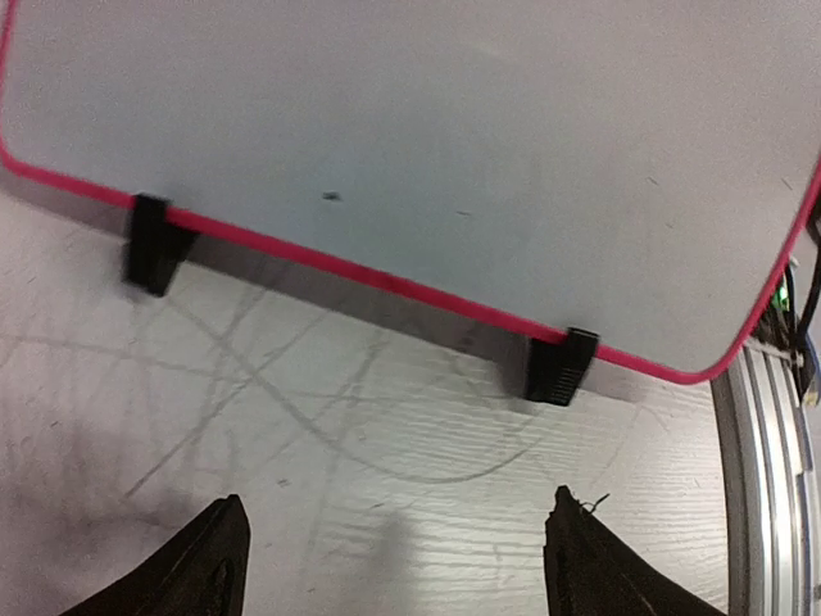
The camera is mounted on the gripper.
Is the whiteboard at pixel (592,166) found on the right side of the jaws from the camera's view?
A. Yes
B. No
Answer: A
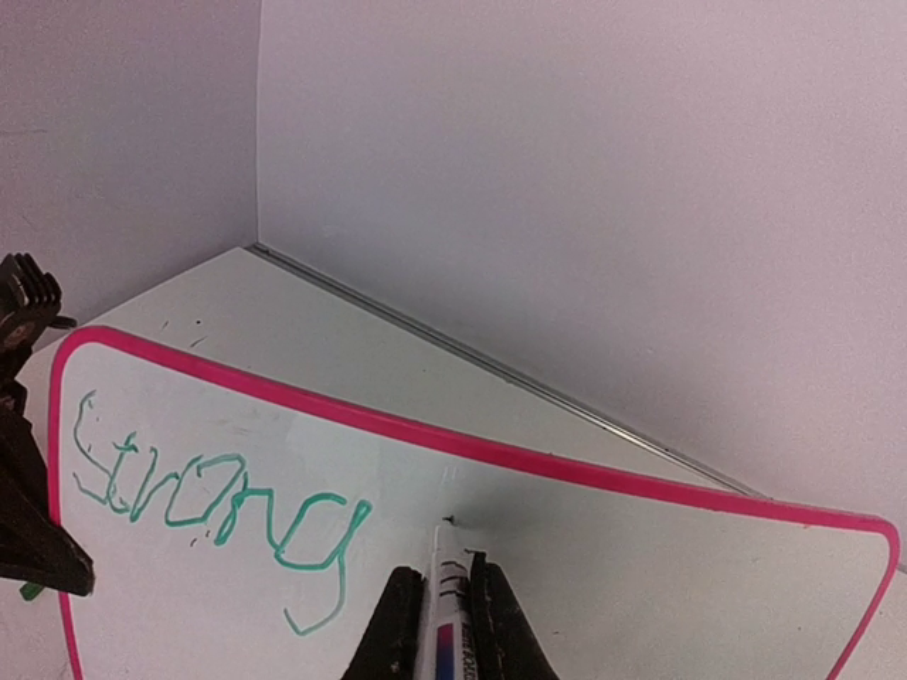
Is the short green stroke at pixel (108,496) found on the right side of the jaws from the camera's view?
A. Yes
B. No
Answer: B
